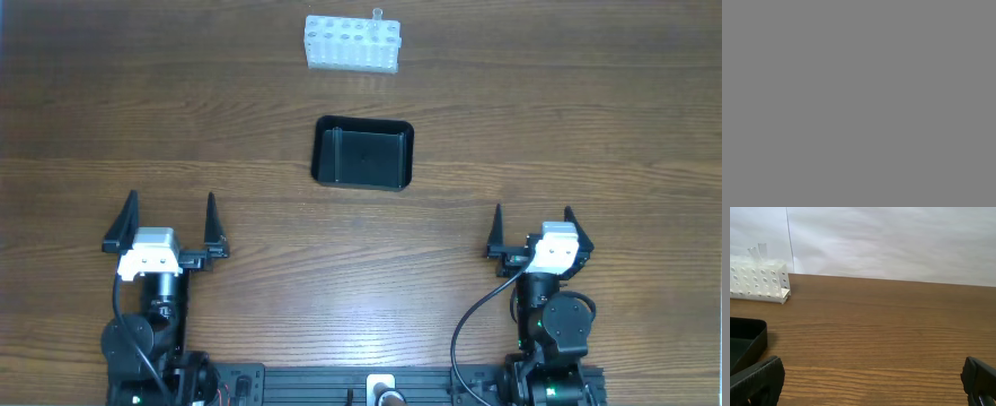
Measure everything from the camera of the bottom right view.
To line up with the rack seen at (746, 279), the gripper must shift left.
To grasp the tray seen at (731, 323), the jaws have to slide left.
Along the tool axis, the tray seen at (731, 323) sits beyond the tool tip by 197 millimetres.
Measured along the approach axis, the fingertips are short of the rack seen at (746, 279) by 326 millimetres.
